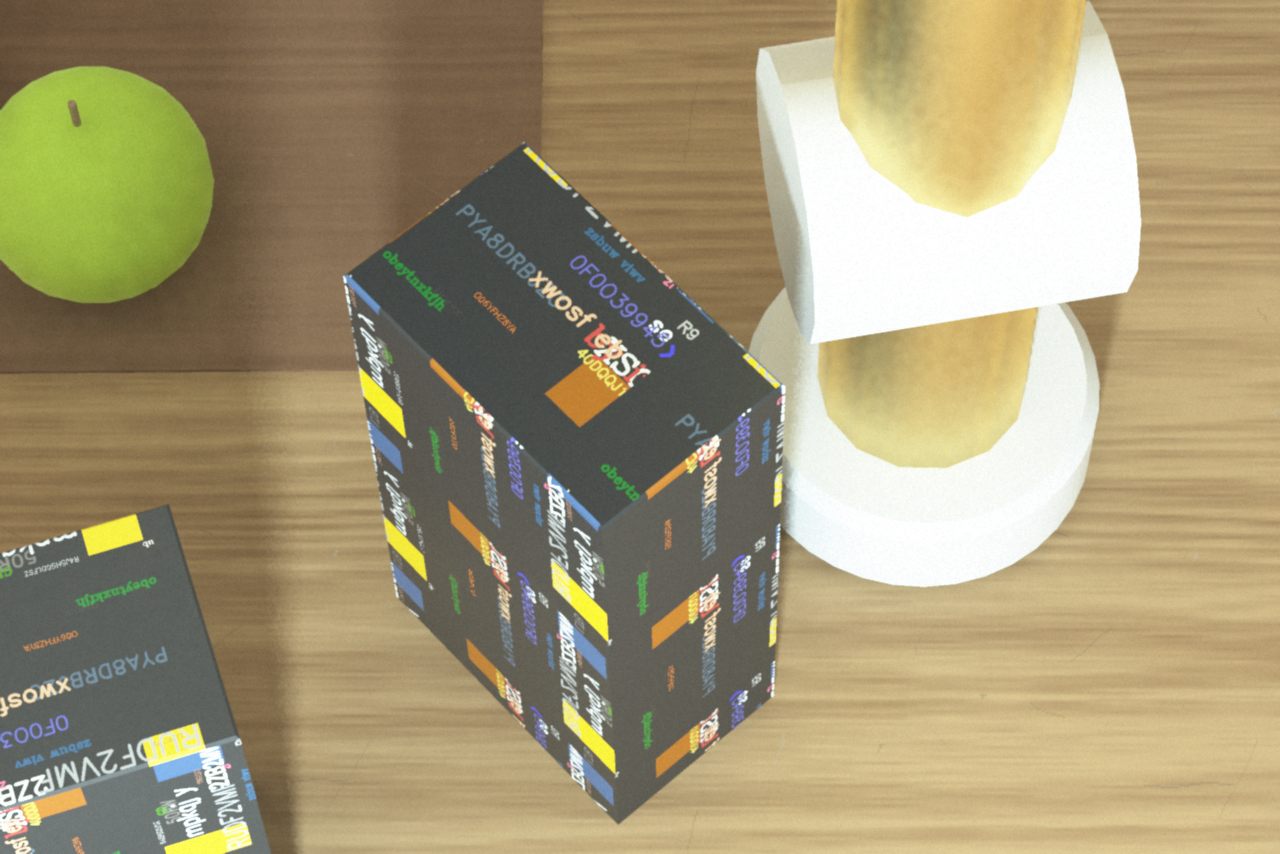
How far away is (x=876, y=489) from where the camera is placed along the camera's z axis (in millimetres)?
1019

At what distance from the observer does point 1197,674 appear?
40.47 inches

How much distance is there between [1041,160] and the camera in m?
0.903

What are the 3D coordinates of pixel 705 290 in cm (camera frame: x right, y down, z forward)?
(2.0, -4.1, 109.4)

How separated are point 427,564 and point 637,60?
0.216 meters

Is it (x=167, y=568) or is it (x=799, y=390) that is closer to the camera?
(x=167, y=568)

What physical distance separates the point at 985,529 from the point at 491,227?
19.6 centimetres

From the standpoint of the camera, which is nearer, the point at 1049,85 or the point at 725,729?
the point at 1049,85

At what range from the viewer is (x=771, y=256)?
3.606ft

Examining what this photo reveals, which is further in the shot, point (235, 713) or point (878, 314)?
point (235, 713)

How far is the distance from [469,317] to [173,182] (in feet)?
0.650

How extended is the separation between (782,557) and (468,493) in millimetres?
154

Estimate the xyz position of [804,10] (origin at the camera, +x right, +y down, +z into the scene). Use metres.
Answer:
(0.052, -0.132, 1.144)

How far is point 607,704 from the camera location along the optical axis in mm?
941

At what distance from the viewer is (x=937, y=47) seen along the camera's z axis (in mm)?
846

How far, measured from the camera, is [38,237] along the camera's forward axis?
104.7 centimetres

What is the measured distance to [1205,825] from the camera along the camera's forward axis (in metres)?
1.005

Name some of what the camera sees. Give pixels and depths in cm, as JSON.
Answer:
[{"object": "box", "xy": [573, 477], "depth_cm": 86.1}]
